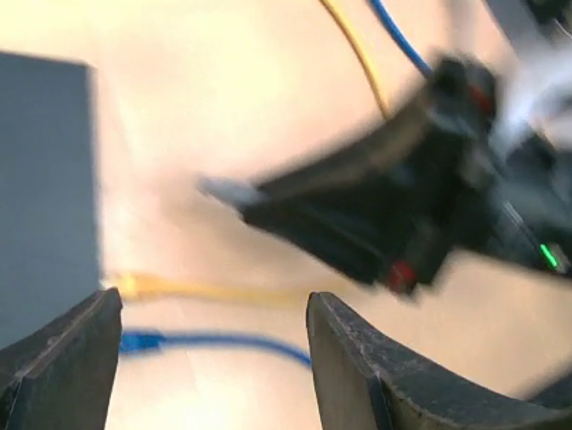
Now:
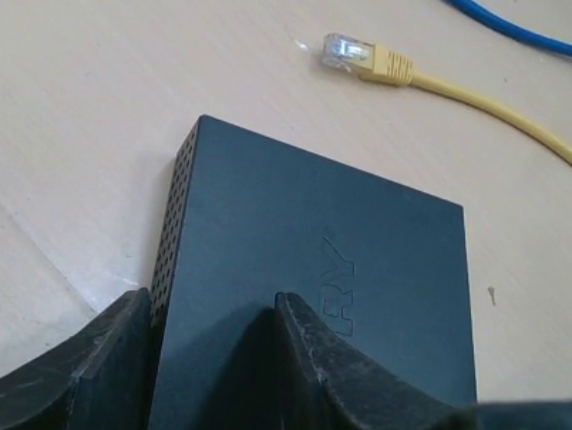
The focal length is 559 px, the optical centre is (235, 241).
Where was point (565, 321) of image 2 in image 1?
hidden
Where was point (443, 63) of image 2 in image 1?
[357, 57]
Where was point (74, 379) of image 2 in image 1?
on the gripper
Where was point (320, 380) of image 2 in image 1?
on the gripper
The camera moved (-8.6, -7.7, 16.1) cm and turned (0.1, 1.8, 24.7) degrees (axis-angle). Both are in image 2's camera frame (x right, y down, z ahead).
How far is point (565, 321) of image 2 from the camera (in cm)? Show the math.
In image 1: hidden, so can't triangulate
Depth: about 23.1 cm
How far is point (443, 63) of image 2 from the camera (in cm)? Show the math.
In image 1: (357, 57)
Lens distortion: small
With the camera's turn undone = (357, 57) rotated by (-0.1, -1.8, -24.7) degrees = (252, 29)
Disparity in x = 252 - 443 = -191 px
Pixels from centre = 252 - 235 = 17 px
Depth = (focal length * move right - pixels from centre * move ahead) / disparity = (559 * (-8.6) - 17 * 16.1) / (-191) = (-4807.4 - 273.7) / (-191) = -5081.1 / (-191) = 26.6 cm
